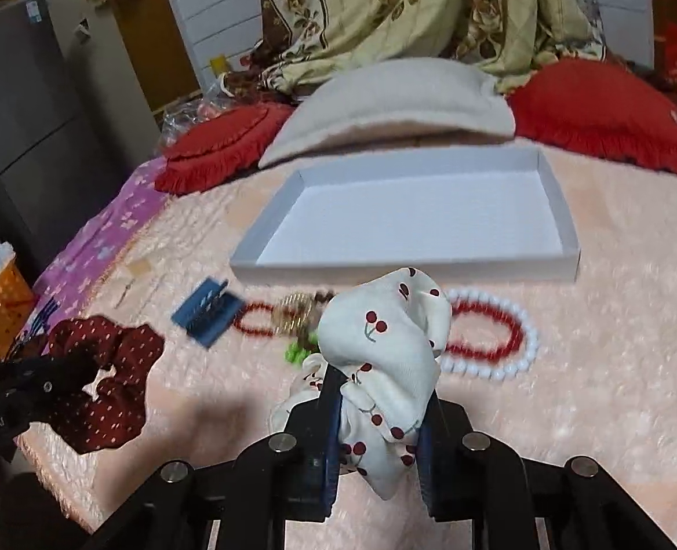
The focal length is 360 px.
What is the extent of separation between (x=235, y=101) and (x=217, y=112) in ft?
0.258

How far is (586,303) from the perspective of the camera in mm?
236

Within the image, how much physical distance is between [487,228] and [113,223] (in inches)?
31.46

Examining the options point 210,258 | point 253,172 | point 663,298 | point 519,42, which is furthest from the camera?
point 519,42

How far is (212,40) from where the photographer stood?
3.776 ft

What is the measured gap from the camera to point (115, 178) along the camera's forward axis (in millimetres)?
1482

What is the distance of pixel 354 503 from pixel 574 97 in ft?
1.954

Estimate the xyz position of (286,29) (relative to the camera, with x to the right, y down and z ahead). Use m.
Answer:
(-0.188, -0.798, 0.961)

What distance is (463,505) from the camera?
5.8 cm

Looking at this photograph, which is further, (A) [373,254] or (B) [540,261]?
(A) [373,254]

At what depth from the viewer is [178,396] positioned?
28.8 cm

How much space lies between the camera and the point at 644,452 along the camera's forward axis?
139mm

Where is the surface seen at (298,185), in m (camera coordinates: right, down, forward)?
(-0.059, -0.128, 0.501)

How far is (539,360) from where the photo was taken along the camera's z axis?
0.219 meters

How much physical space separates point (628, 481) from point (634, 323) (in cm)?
12.9

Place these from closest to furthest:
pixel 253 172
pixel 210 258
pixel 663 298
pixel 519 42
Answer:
pixel 663 298, pixel 210 258, pixel 253 172, pixel 519 42

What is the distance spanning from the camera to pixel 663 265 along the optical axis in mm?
230

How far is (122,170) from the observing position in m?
1.581

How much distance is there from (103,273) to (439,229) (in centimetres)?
56.1

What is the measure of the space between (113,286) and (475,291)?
518 mm

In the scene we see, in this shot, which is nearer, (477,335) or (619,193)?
(477,335)

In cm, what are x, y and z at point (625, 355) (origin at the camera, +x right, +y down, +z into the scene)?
(20.5, 5.8, 19.2)
